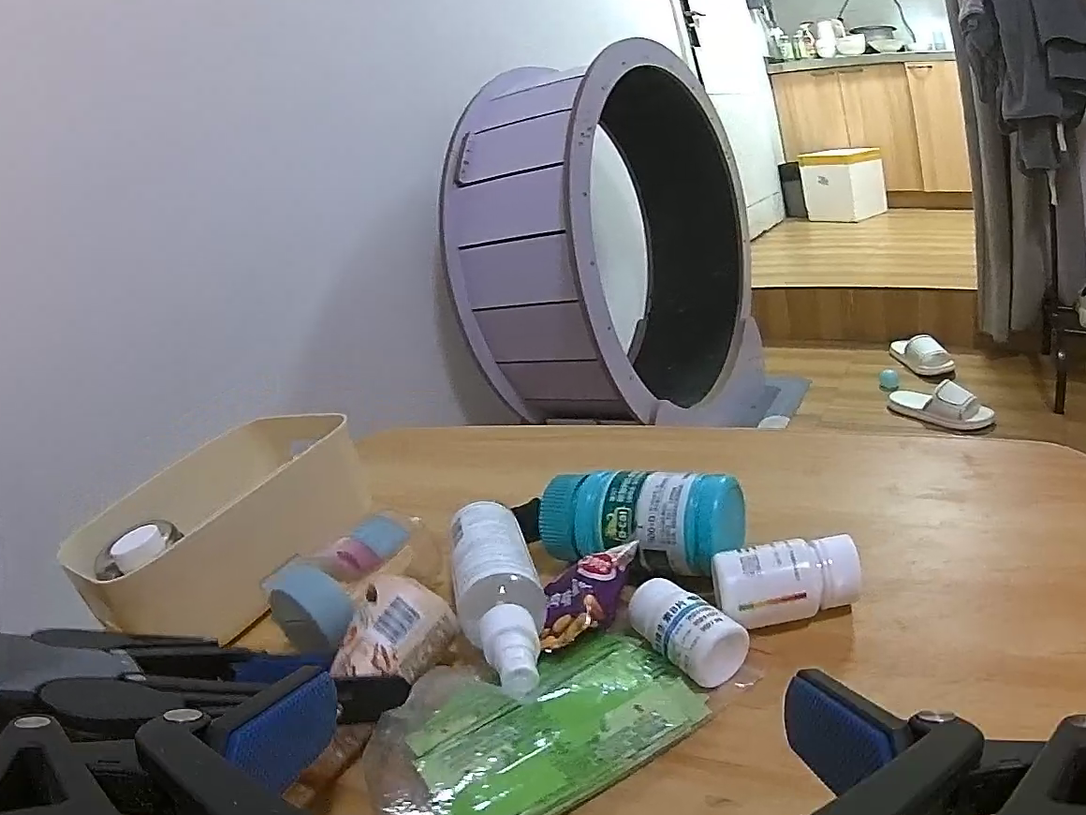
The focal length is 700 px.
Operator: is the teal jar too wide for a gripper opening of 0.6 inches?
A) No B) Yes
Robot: B
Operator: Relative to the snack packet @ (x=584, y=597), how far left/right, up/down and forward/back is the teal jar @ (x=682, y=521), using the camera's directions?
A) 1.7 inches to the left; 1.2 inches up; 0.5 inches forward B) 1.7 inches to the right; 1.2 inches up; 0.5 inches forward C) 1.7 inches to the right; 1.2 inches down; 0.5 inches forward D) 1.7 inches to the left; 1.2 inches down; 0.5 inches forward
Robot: B
